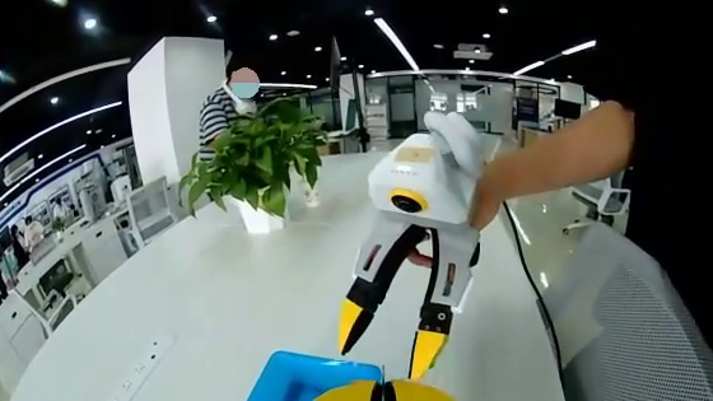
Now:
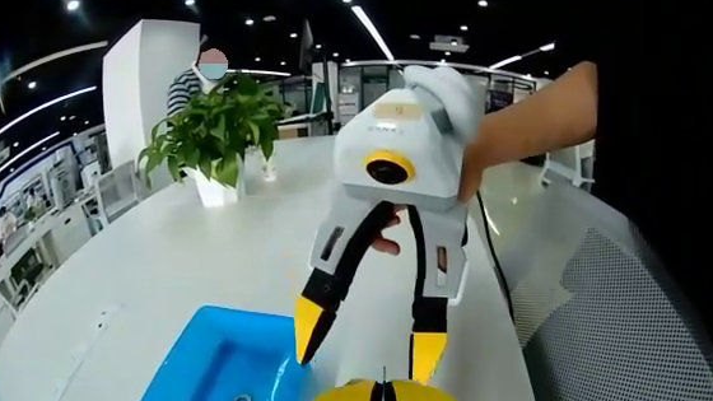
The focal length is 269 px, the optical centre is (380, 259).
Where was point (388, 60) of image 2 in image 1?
[413, 70]
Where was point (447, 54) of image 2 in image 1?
[471, 62]
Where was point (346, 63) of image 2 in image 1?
[372, 74]
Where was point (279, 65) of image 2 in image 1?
[305, 78]
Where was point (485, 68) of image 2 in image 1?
[509, 74]
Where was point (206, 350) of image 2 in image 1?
[280, 390]
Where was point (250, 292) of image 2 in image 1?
[313, 329]
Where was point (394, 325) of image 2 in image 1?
[452, 362]
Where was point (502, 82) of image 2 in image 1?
[526, 87]
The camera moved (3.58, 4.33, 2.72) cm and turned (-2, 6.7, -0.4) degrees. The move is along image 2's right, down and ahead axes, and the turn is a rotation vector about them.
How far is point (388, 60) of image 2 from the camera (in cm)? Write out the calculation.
Same point in image 1: (413, 70)
Lens distortion: too large to triangulate
Estimated depth ≈ 488.9 cm
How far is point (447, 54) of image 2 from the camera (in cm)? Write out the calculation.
Same point in image 1: (471, 62)
Lens distortion: too large to triangulate
Estimated depth ≈ 451.9 cm
